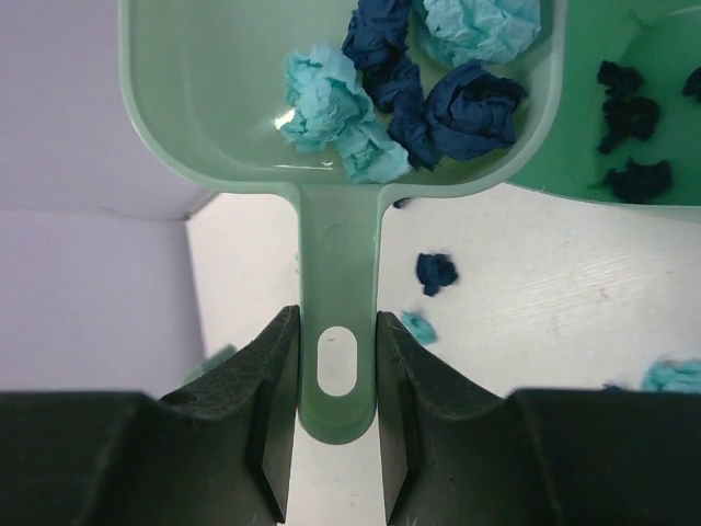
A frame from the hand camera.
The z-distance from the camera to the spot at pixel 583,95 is 388mm.
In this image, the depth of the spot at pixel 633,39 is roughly 378mm.
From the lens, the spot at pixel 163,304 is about 944mm away.
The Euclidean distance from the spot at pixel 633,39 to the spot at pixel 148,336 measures 921mm.
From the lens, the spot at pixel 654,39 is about 369mm away.
